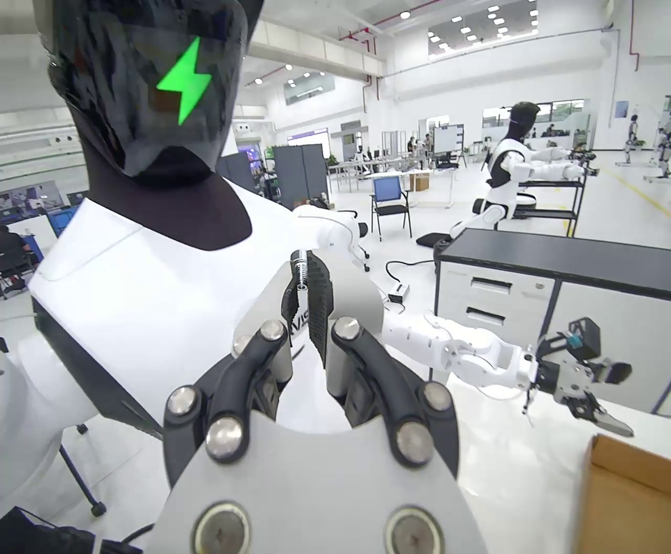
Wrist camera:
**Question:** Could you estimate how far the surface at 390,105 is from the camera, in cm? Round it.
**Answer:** Approximately 680cm.

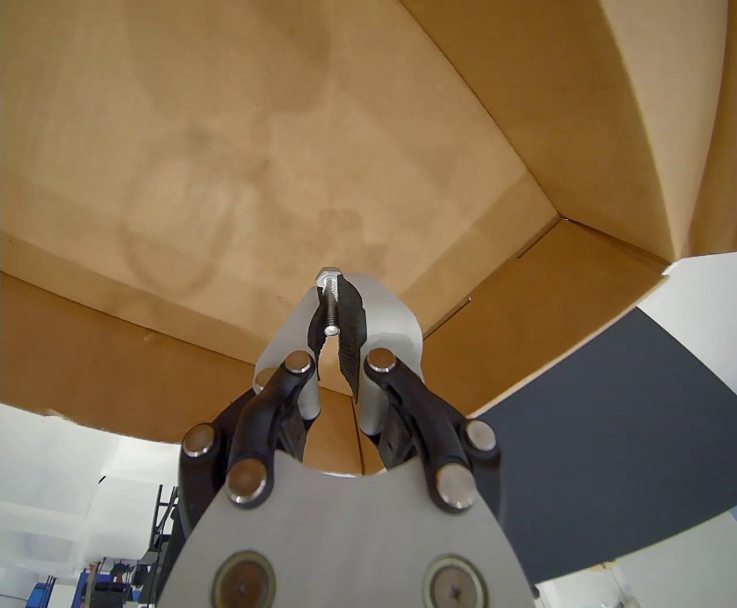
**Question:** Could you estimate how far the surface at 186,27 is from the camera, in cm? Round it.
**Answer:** Approximately 9cm.

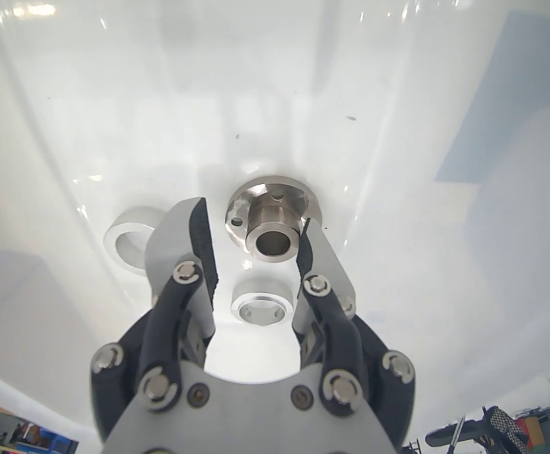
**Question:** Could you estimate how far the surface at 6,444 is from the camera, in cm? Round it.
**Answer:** Approximately 219cm.

